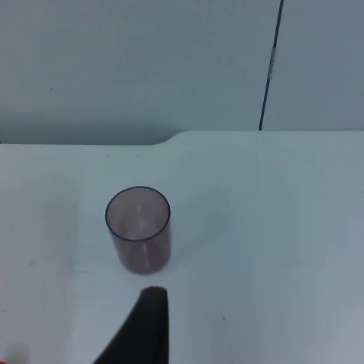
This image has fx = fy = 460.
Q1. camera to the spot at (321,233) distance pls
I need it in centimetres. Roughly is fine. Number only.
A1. 58

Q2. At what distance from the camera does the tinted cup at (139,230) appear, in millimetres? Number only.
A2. 555

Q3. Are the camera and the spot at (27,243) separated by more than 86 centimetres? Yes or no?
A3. No.

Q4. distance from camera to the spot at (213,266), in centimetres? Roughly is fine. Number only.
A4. 55

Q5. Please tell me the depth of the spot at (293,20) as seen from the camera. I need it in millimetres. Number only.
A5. 536

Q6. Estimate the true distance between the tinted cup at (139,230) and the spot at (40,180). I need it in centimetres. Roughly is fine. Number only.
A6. 18

